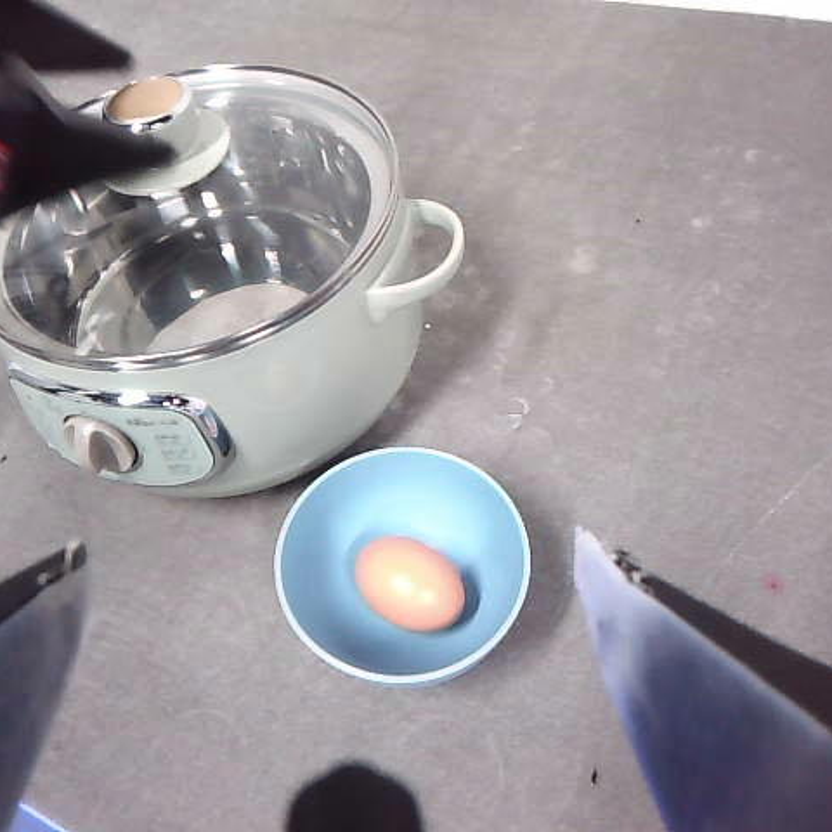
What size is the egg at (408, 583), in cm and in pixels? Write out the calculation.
Physical span ≈ 5.8 cm
Opposite edges: (356, 557), (461, 610)
Span in pixels = √((461 − 356)² + (610 − 557)²) = 118 px
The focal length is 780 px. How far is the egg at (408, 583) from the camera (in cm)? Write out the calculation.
Depth = focal length × physical span / span in pixels = 780 × 5.8 / 118 = 38.3 cm
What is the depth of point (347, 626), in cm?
38.9
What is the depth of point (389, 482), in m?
0.411
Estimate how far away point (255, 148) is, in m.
0.484
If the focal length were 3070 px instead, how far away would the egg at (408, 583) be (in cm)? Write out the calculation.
Depth = focal length × physical span / span in pixels = 3070 × 5.8 / 118 = 150.9 cm
